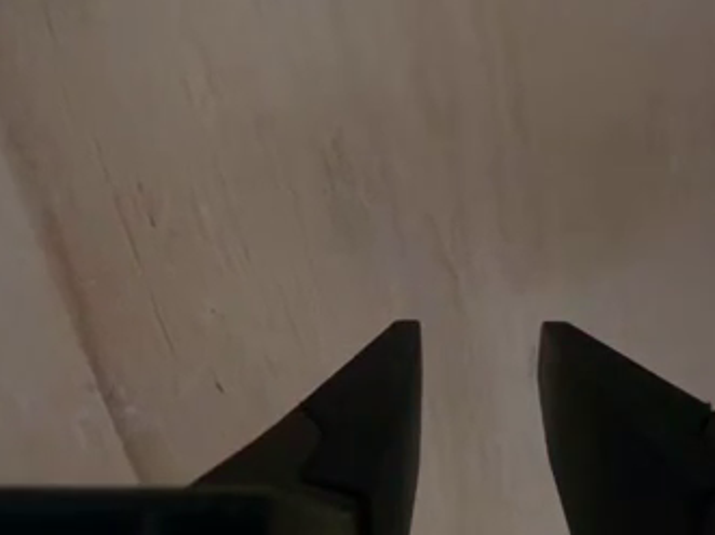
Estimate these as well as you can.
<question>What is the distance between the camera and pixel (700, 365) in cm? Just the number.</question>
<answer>12.2</answer>
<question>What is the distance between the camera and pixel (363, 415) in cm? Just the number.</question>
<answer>7.3</answer>
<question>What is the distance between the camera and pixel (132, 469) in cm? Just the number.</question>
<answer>14.5</answer>
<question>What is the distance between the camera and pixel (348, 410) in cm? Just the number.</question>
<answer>7.4</answer>
